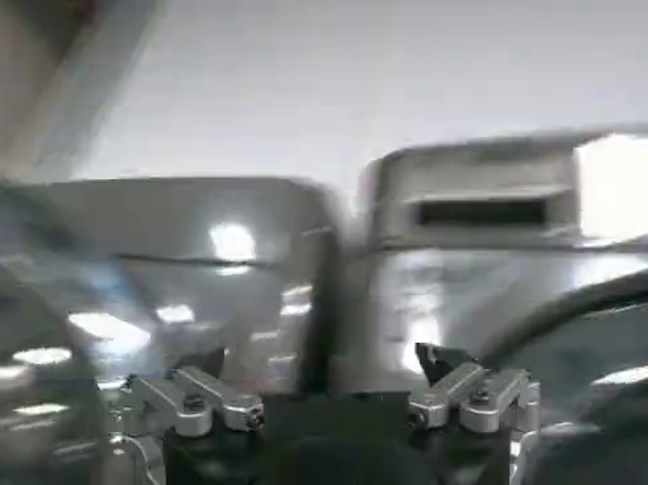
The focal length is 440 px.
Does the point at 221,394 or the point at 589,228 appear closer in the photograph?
the point at 221,394

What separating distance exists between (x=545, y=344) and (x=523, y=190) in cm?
15.5

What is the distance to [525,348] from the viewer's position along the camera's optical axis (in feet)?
1.302

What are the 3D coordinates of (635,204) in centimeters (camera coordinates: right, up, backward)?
(27.4, 3.3, -39.5)

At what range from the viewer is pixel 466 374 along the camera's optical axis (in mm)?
155

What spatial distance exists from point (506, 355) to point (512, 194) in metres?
0.163

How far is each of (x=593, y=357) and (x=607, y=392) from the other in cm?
2.8

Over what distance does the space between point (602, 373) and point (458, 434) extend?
1.003 feet

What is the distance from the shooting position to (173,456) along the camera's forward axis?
12.3 centimetres

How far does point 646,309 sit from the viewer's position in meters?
0.377

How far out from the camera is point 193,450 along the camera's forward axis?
0.123 m

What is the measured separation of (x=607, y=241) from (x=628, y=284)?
40 millimetres

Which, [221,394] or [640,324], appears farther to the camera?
[640,324]

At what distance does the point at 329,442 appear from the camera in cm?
12.6

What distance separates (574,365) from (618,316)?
0.185ft

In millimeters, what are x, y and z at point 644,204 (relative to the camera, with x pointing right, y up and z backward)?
(281, 33, -394)

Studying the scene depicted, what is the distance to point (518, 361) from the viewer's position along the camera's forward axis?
1.294 feet

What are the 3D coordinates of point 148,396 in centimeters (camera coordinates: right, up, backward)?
(-5.9, -5.2, -14.4)

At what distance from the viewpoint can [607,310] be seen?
0.387 meters

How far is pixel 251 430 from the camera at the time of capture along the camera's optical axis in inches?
5.26

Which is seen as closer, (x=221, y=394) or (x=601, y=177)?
(x=221, y=394)
